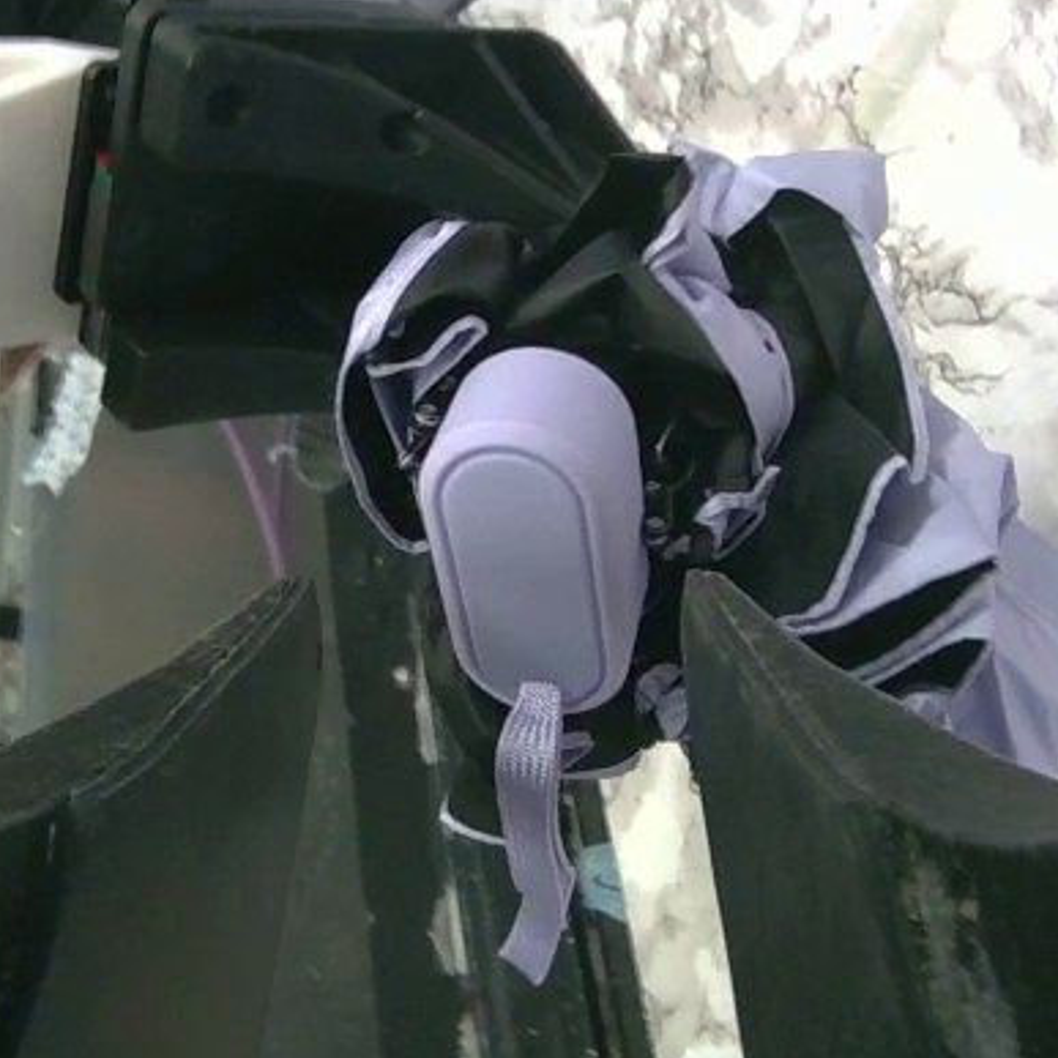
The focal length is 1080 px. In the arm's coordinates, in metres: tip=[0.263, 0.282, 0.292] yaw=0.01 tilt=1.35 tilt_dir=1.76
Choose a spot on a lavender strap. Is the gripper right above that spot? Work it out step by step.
Lavender strap: pixel (526, 758)
Where the gripper would land: (527, 607)
Error right in the picture ≈ -0.005 m
Error up in the picture ≈ -0.019 m
Picture right, in the arm's axes = (cos(yaw), sin(yaw)) = (cos(0.01), sin(0.01)) = (1.000, 0.010)
Picture up, in the arm's axes = (-sin(yaw), cos(yaw)) = (-0.010, 1.000)
Move = error right * picture right + error up * picture up = -0.005 * (1.000, 0.010) + (-0.019) * (-0.010, 1.000) = (-0.005, -0.019) m
New position = tip + move = (0.263, 0.282) + (-0.005, -0.019) = (0.258, 0.263) m
Length of the move = sqrt((-0.005)^2 + (-0.019)^2) = 0.01965 m
Lined up (within 0.02 m)? 0.01965 < 0.02, so yes
